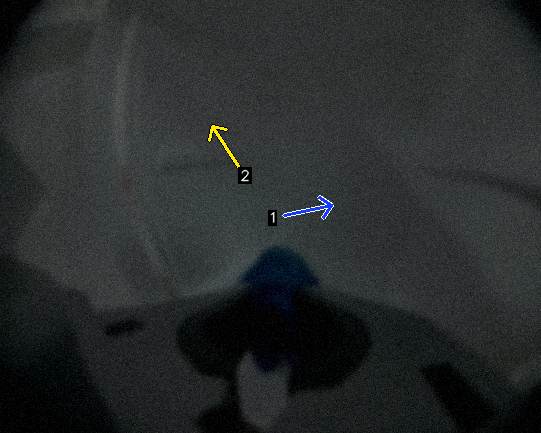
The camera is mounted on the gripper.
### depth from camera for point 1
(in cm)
Maybe 16.9 centimetres.

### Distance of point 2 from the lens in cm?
It's about 12.8 centimetres away.

